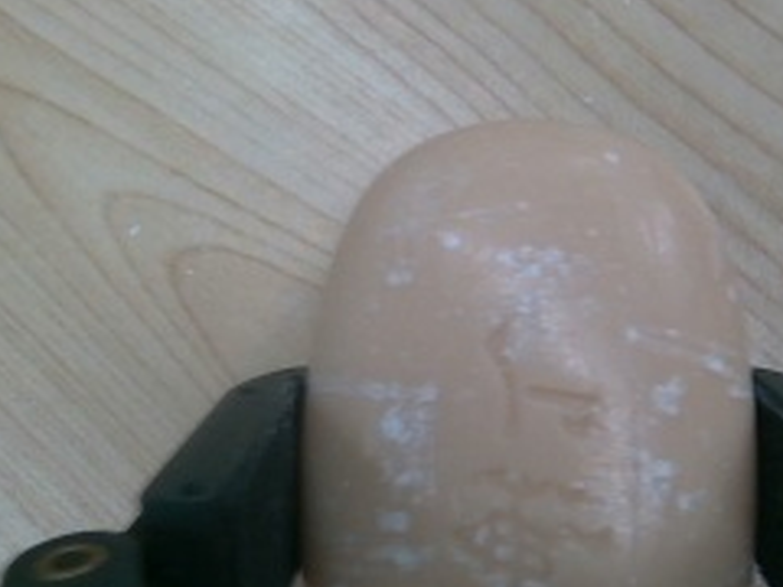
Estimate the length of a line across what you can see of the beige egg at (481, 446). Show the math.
Physical size ≈ 5.0 cm
Edges: (305, 446), (752, 446)
Apparent size = 752 − 305 = 447 px
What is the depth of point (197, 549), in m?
0.064
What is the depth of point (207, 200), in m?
0.115
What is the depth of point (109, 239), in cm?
11.5
